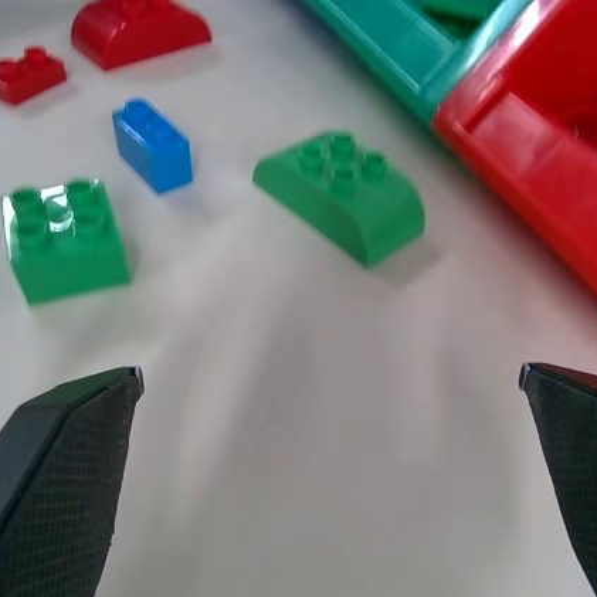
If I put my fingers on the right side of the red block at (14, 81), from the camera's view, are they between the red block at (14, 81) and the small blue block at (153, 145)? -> Yes.
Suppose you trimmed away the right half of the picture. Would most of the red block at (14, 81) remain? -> Yes.
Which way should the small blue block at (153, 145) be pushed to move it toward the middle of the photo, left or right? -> Right.
